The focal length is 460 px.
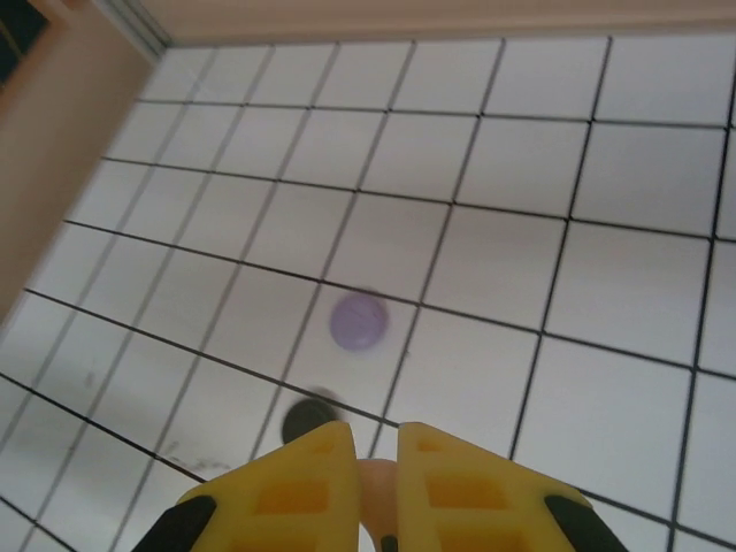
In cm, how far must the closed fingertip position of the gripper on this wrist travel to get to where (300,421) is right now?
28.9

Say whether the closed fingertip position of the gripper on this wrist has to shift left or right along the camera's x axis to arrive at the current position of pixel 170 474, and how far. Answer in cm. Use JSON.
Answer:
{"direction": "left", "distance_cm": 17.9}

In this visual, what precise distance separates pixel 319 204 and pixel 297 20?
292mm

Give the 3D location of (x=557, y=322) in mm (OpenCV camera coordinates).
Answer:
(144, 32, 345)

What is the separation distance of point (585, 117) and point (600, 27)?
4.32 inches

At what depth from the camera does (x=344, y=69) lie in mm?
531

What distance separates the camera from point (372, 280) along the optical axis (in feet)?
1.352

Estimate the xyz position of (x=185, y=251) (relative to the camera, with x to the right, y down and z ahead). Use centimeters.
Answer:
(-20.3, -3.3, 50.6)

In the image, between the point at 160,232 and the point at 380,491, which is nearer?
the point at 380,491

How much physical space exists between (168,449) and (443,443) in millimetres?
411

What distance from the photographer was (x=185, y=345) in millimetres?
455

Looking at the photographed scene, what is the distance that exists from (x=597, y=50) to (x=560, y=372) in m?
0.310

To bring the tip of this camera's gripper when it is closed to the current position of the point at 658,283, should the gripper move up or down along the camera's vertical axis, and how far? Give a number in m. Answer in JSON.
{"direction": "up", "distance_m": 0.032}

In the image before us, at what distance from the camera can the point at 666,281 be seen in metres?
0.330

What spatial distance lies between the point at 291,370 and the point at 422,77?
33.4 cm

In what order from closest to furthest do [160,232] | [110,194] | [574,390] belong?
[574,390]
[160,232]
[110,194]

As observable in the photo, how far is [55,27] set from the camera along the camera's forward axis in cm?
60.6

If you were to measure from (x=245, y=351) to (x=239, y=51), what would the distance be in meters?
0.429

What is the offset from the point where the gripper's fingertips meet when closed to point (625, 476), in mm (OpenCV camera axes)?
(166, 94, 201)

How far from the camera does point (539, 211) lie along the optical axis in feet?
1.258

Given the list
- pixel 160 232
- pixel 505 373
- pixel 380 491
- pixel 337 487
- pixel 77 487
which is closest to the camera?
pixel 337 487

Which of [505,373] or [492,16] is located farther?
[492,16]

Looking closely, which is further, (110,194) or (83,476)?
(110,194)

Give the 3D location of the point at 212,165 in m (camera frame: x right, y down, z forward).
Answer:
(-0.187, -0.139, 0.545)

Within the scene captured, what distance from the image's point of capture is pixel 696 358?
1.003ft

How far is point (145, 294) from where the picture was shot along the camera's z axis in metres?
0.501

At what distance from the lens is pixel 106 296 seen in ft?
1.708
